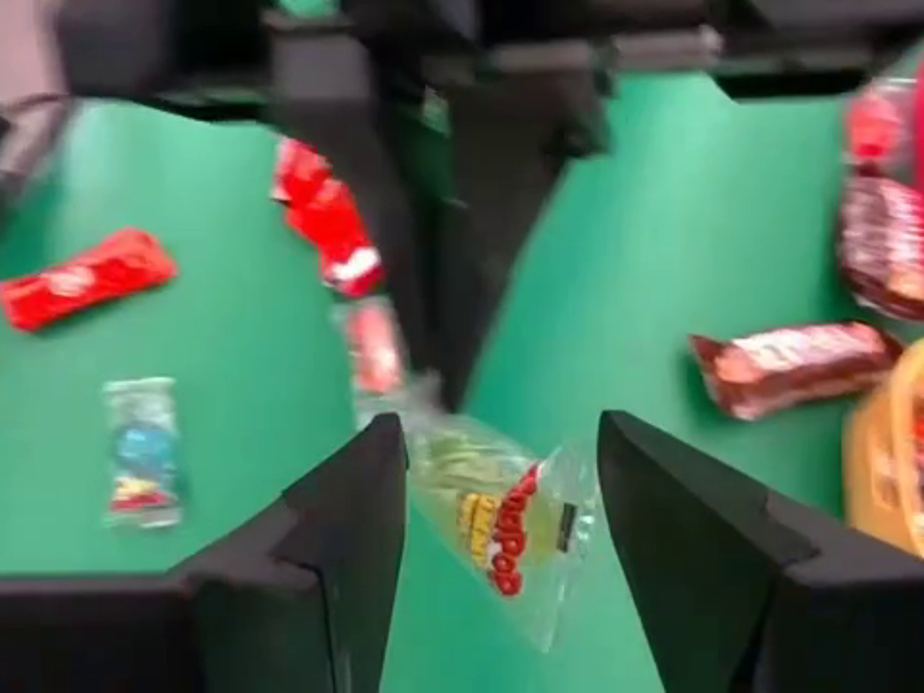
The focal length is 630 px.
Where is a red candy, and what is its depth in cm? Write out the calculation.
Position in the image: (126, 266)
Endpoints: (2, 308), (161, 249)
Span in the image = sqrt((161 - 2)^2 + (308 - 249)^2) = 170 px
Physical span: about 8.6 cm
Depth = focal length * physical span / span in the image = 630 * 8.6 / 170 = 31.9 cm
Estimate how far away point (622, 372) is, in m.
0.308
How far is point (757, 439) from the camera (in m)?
0.290
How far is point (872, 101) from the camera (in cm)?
35.7
